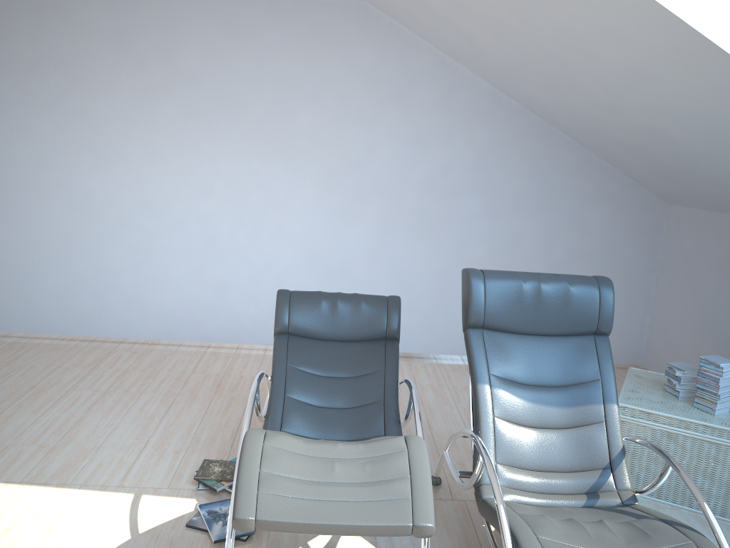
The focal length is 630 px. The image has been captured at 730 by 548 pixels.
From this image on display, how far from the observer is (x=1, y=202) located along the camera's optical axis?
5212 millimetres

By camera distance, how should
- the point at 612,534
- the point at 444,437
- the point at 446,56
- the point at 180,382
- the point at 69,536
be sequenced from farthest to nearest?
1. the point at 446,56
2. the point at 180,382
3. the point at 444,437
4. the point at 69,536
5. the point at 612,534

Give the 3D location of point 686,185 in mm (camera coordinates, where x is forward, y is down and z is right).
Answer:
(4532, -631, 2308)

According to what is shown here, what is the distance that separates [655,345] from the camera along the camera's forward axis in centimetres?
551

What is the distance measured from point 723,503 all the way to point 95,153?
5.00 m

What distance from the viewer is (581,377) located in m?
2.99

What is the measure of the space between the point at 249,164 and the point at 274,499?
3.66m

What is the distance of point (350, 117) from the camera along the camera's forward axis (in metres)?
5.19

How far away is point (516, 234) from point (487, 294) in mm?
2532

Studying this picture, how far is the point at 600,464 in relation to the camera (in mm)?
2817

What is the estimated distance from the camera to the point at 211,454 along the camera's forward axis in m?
3.67

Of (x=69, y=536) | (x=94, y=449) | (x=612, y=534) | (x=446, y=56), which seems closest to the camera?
(x=612, y=534)

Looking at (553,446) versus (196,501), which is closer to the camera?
(553,446)

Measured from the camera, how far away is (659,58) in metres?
2.79

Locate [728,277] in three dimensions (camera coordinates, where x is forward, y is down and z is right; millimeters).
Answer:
(4552, 23, 2615)

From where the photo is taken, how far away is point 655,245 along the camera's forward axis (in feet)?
18.1

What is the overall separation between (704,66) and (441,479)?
2.43 meters

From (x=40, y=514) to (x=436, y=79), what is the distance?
4073 mm

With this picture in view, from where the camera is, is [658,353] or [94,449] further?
[658,353]

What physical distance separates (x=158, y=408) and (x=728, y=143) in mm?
3745

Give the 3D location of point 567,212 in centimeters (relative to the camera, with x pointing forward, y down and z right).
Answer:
(542, -52, 174)

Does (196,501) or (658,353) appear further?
(658,353)

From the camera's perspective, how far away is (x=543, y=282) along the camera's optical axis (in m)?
3.08
